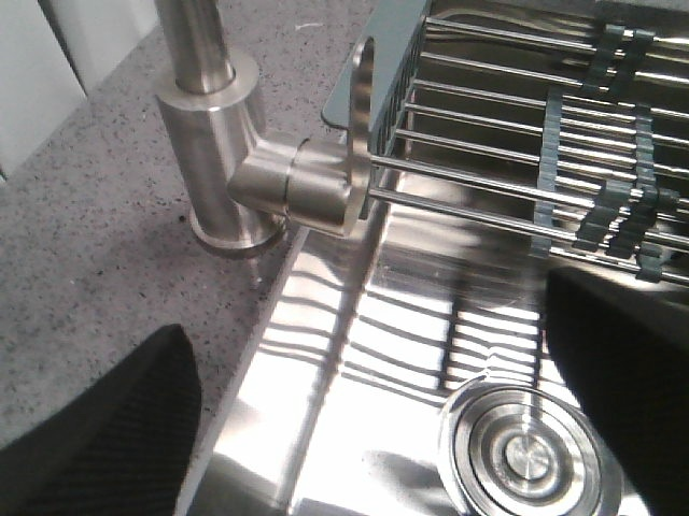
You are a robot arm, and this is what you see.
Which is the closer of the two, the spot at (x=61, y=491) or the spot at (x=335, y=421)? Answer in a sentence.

The nearer to the camera, of the spot at (x=61, y=491) and the spot at (x=335, y=421), is the spot at (x=61, y=491).

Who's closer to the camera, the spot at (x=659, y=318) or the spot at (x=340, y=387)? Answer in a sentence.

Measured from the camera, the closer of the spot at (x=659, y=318) and the spot at (x=340, y=387) is the spot at (x=659, y=318).

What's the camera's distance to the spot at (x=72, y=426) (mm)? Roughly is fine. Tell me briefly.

The spot at (x=72, y=426) is at a depth of 74 mm.

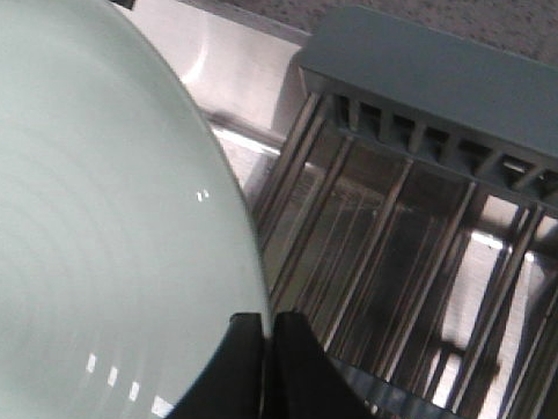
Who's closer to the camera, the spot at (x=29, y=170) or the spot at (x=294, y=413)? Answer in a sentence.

Measured from the camera, the closer of the spot at (x=29, y=170) and the spot at (x=294, y=413) is the spot at (x=294, y=413).

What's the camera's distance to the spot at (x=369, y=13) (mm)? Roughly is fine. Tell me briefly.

The spot at (x=369, y=13) is at a depth of 249 mm.

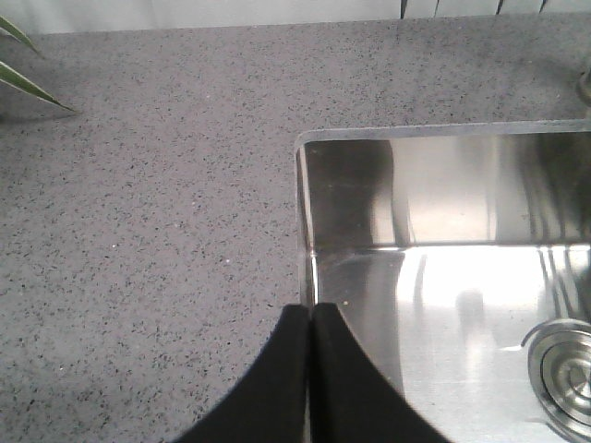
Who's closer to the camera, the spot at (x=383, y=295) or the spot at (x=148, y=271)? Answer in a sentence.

Measured from the camera, the closer of the spot at (x=383, y=295) and the spot at (x=148, y=271) is the spot at (x=148, y=271).

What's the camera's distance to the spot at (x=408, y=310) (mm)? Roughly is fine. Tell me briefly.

The spot at (x=408, y=310) is at a depth of 506 mm.

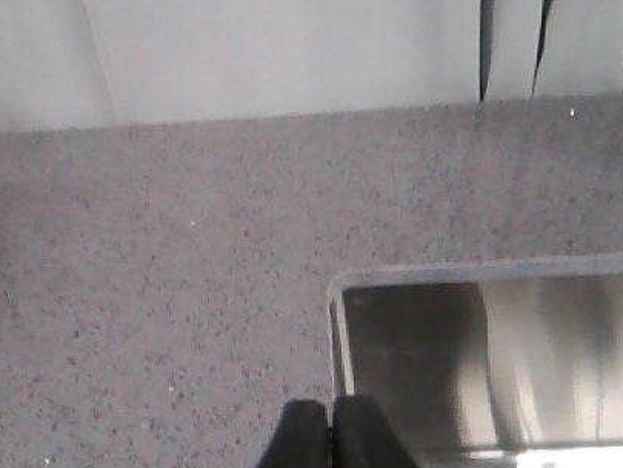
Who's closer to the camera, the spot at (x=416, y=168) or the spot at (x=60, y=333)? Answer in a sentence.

Measured from the camera, the closer of the spot at (x=416, y=168) and the spot at (x=60, y=333) is the spot at (x=60, y=333).

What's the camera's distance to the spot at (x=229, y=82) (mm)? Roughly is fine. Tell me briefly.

The spot at (x=229, y=82) is at a depth of 556 mm.

